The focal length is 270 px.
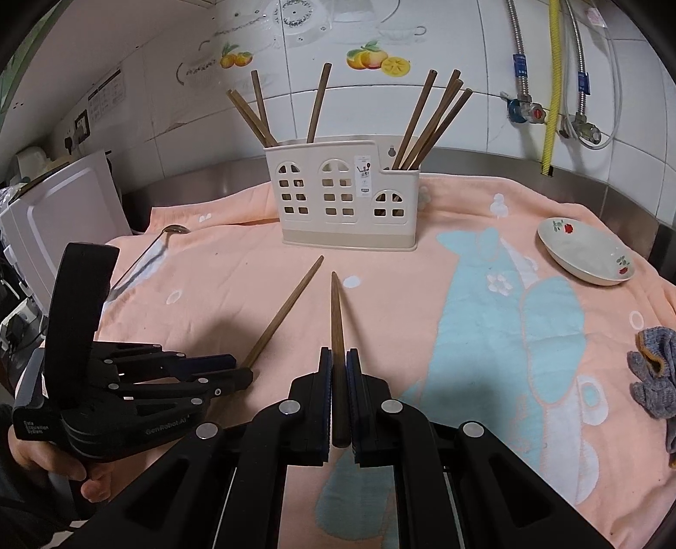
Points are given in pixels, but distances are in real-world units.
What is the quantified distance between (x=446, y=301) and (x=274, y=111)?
15.91 inches

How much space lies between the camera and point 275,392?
0.609ft

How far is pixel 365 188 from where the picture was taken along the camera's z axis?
30.0 cm

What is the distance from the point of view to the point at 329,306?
262 mm

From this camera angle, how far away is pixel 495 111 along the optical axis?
324 mm

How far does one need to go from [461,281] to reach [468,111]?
0.30 meters

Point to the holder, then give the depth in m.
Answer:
(390, 186), 0.294 m

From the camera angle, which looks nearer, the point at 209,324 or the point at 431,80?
the point at 431,80

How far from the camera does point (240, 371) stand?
0.600 feet

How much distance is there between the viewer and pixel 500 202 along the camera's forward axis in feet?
1.26

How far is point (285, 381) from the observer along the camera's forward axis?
0.633ft

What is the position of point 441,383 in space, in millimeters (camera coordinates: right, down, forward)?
(79, 82, 178)

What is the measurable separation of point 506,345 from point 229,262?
0.35 meters

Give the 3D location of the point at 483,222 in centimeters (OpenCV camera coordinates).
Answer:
(24.4, -8.9, 39.2)

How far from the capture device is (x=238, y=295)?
0.29 meters

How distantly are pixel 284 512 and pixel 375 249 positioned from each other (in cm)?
30.2

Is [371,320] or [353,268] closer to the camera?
[371,320]

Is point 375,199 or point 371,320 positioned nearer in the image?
point 371,320
